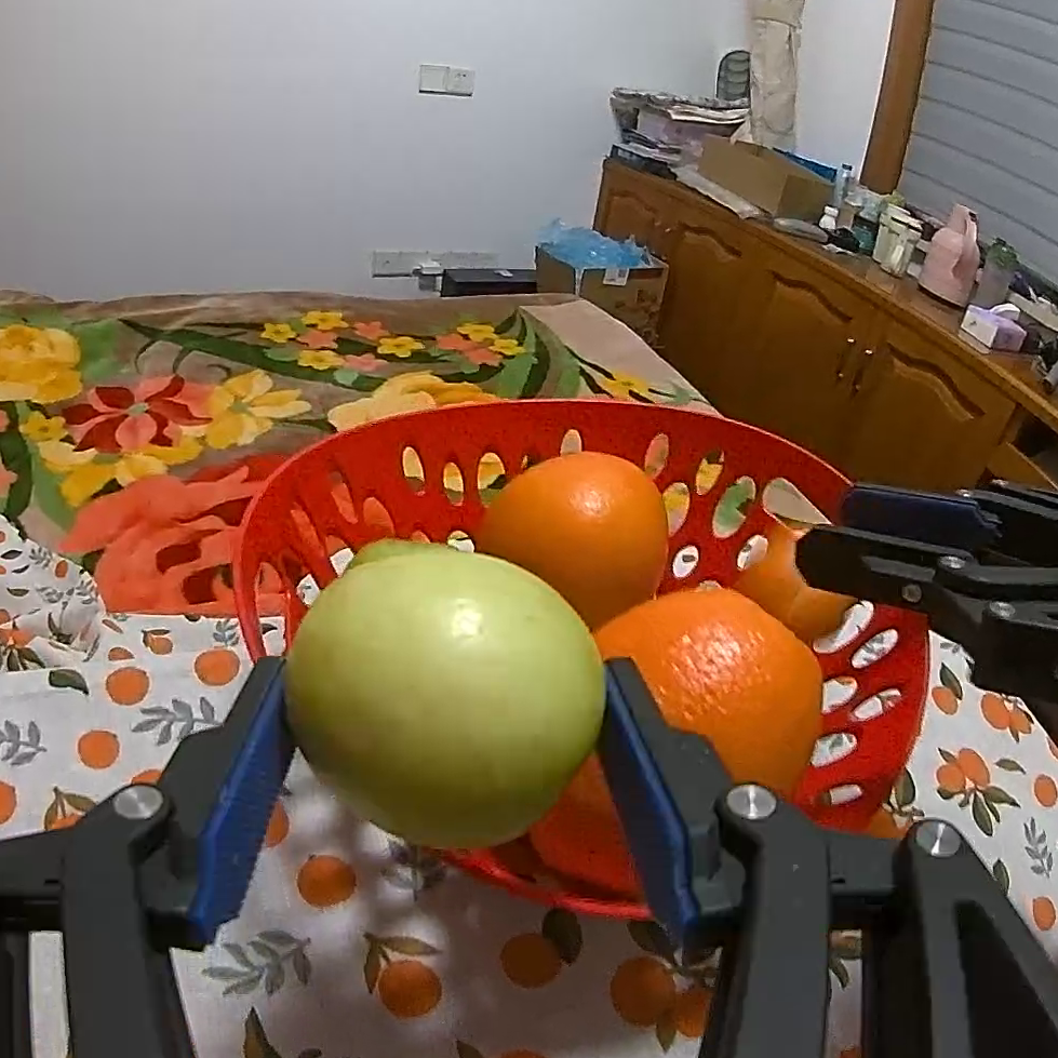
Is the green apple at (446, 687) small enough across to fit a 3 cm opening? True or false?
False
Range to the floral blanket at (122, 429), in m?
0.867 m
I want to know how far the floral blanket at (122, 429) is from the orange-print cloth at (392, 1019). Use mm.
876 mm
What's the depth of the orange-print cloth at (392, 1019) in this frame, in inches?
6.5 in
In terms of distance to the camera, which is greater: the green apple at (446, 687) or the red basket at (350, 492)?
The red basket
